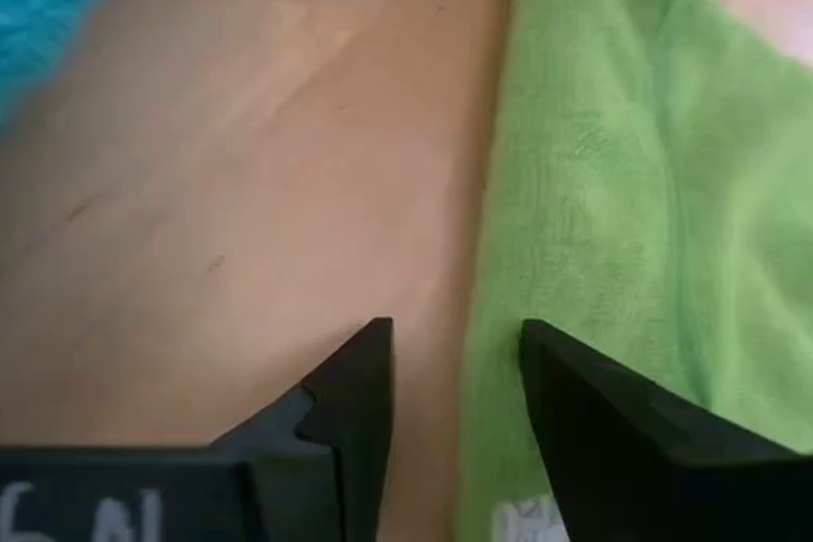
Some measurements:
Destination is the green towel seen at (692, 207). Moving the white tag seen at (527, 519) there: closer to the camera or farther from the camera? Farther
Is the green towel seen at (692, 207) to be moved right or left in the image to line up with the gripper, which stays still? Left
Should the gripper translate right or left in the image frame to increase separation from the white tag seen at (527, 519)? Left
